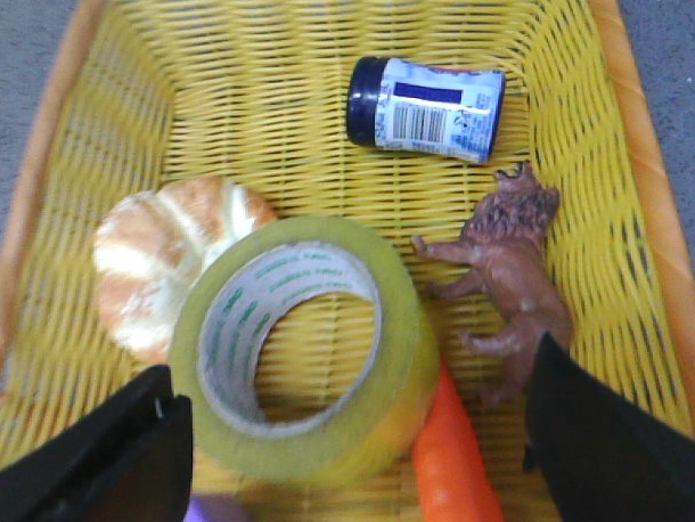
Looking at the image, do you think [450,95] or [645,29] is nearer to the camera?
[450,95]

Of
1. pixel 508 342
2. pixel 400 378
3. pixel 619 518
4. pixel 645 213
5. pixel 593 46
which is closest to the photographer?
pixel 619 518

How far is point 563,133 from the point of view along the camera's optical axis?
0.289 m

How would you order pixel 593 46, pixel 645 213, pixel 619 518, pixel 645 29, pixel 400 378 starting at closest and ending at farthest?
pixel 619 518 → pixel 400 378 → pixel 645 213 → pixel 593 46 → pixel 645 29

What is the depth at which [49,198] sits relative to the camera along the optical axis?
27.7 cm

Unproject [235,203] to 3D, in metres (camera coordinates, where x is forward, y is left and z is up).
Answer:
(0.284, 0.057, 0.029)

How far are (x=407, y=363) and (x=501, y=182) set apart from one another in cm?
11.2

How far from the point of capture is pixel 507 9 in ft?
1.068

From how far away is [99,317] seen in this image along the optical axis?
0.886 feet

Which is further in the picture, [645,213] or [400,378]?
[645,213]

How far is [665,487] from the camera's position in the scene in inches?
2.76

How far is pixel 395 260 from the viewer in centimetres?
23.3

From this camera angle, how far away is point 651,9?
365 millimetres

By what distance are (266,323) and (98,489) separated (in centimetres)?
20.6

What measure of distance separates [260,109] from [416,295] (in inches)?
7.28

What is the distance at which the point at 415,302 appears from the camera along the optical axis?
22.2 centimetres

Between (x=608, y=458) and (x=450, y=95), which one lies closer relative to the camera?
(x=608, y=458)

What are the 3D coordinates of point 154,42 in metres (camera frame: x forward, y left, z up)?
(0.331, 0.114, 0.129)

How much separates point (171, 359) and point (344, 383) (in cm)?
8.5

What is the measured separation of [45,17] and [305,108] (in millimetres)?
231

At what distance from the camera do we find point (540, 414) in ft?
0.355

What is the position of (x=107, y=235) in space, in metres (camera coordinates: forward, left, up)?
(0.267, 0.114, 0.012)

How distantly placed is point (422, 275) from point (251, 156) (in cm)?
12.6
